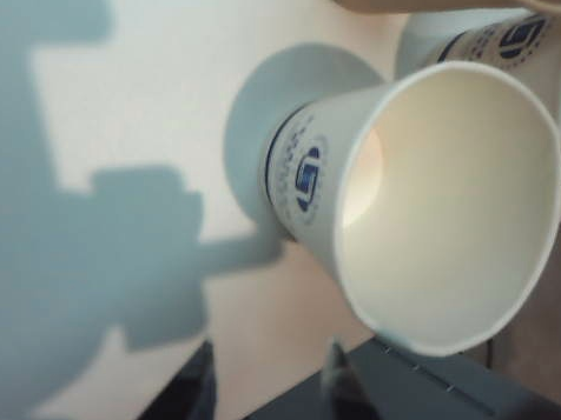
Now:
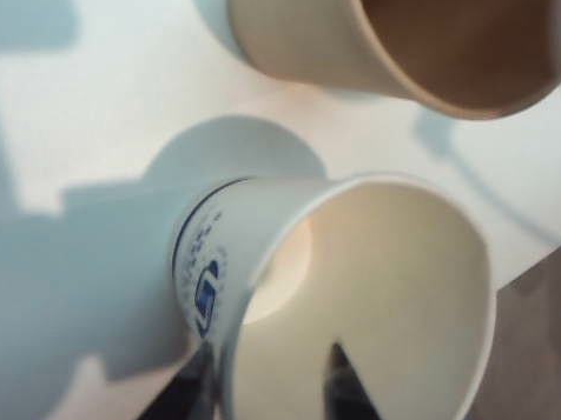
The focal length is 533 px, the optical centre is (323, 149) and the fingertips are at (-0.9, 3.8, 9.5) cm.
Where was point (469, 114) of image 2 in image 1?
[554, 8]
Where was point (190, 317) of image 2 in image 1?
[289, 204]
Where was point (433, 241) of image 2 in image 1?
[502, 140]
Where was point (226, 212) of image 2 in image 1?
[318, 115]
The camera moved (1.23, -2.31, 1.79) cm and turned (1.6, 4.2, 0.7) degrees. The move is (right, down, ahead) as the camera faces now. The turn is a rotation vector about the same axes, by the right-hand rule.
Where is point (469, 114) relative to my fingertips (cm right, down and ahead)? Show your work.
In image 1: (554, 8)
Lens distortion: small
Without the rotation = (554, 8) rotated by (-1.6, -4.2, -0.7) degrees = (506, 25)
Disparity in y = 25 - 114 = -89 px
Pixels from centre = 25 - 149 = -124 px
Depth = (focal length · move down - pixels from centre · move ahead) / disparity = (533 · (-2.31) - (-124) · 1.79) / (-89) = (-1231.23 - (-221.96)) / (-89) = -1009.27 / (-89) = 11.3 cm
Right of the camera = (x - centre x) · depth / focal length = (469 - 323) · 11.3 / 533 = 3.1 cm
Down from the camera = (y - centre y) · depth / focal length = (114 - 149) · 11.3 / 533 = -0.7 cm
Offset = (right, down, depth) - fingertips = (3.1, -0.7, 11.3) - (-0.9, 3.8, 9.5) = (4.0, -4.5, 1.8) cm
Between the fingers? no
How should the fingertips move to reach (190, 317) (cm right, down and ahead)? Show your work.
In image 1: (289, 204)
Lens distortion: small
Without the rotation = (289, 204) rotated by (-1.6, -4.2, -0.7) degrees = (250, 220)
Disparity in y = 220 - 317 = -97 px
Pixels from centre = 220 - 149 = 71 px
Depth = (focal length · move down - pixels from centre · move ahead) / disparity = (533 · (-2.31) - 71 · 1.79) / (-97) = (-1231.23 - 127.09) / (-97) = -1358.32 / (-97) = 14.0 cm
Right of the camera = (x - centre x) · depth / focal length = (190 - 323) · 14.0 / 533 = -3.5 cm
Down from the camera = (y - centre y) · depth / focal length = (317 - 149) · 14.0 / 533 = 4.4 cm
Offset = (right, down, depth) - fingertips = (-3.5, 4.4, 14.0) - (-0.9, 3.8, 9.5) = (-2.6, 0.6, 4.5) cm
Between the fingers? no
